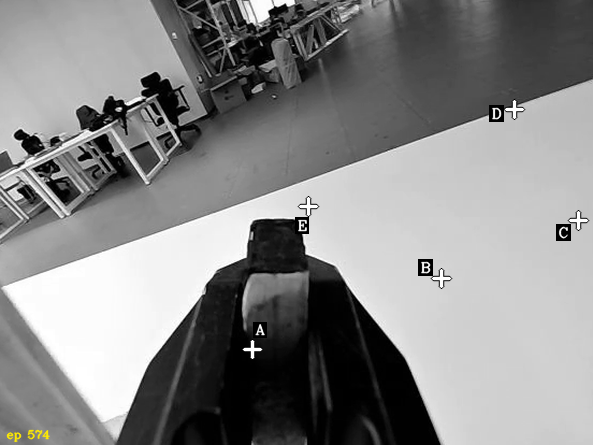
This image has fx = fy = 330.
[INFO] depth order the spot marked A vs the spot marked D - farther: The spot marked D
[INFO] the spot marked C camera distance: 23.5 centimeters
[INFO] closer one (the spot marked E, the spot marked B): The spot marked B
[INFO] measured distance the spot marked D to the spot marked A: 43.9 centimeters
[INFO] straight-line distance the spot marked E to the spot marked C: 23.7 centimeters
